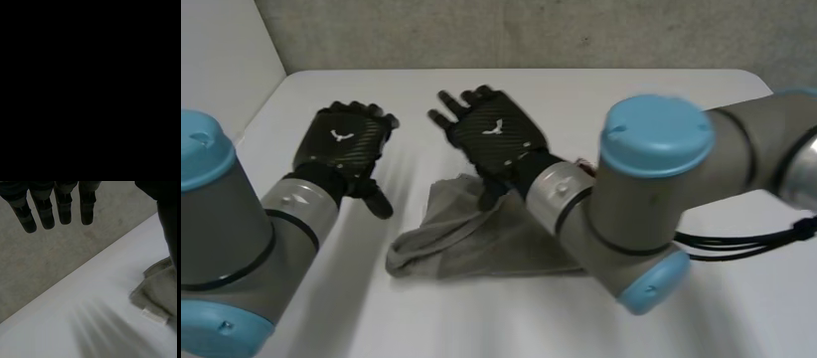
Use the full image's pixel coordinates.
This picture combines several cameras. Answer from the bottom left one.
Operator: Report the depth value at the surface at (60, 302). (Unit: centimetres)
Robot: 47.4 cm.
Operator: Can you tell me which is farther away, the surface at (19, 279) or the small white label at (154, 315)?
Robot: The surface at (19, 279).
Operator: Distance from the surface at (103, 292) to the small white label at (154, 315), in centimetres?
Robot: 16.6 cm.
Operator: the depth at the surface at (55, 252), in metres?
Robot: 0.658 m.
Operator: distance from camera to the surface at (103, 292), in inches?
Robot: 14.9 in.
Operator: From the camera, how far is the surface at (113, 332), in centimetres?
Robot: 24.7 cm.
